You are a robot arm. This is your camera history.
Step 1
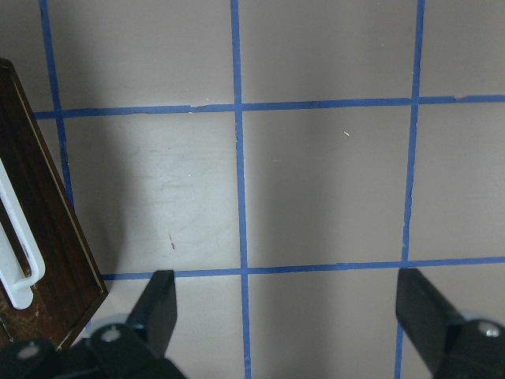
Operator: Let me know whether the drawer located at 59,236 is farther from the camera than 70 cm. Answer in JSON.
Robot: {"value": false}
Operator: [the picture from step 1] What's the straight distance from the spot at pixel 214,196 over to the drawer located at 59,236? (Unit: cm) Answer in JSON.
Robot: {"value_cm": 19.9}
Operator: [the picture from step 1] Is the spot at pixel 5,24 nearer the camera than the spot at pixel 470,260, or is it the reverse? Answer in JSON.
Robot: {"value": "spot at pixel 5,24"}
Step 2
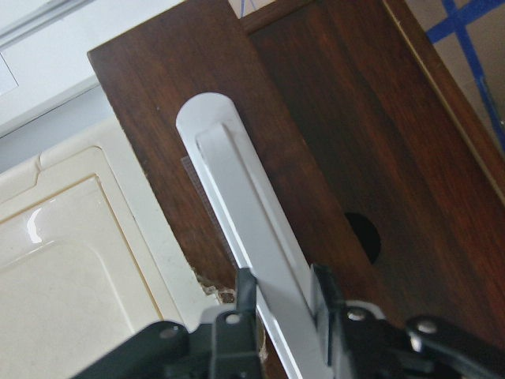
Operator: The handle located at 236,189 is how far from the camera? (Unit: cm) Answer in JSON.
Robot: {"value_cm": 14.5}
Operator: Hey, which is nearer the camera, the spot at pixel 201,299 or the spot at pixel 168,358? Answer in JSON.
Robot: {"value": "spot at pixel 168,358"}
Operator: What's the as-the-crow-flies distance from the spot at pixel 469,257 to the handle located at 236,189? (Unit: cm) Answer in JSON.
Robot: {"value_cm": 16.9}
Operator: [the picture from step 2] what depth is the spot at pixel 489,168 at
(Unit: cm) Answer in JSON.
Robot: {"value_cm": 23.3}
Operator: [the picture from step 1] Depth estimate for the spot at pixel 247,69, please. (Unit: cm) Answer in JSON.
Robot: {"value_cm": 47.3}
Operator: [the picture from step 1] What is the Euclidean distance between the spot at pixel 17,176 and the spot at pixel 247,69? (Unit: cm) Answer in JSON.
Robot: {"value_cm": 29.7}
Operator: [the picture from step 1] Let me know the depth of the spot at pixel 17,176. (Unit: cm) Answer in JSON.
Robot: {"value_cm": 41.4}
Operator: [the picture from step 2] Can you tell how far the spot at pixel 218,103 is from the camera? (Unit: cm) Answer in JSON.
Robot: {"value_cm": 16.3}
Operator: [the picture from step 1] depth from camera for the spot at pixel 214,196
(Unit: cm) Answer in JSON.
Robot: {"value_cm": 51.0}
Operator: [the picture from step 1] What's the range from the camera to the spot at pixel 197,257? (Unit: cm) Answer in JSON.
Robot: {"value_cm": 52.9}
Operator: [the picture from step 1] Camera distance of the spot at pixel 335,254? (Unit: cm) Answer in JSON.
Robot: {"value_cm": 53.6}
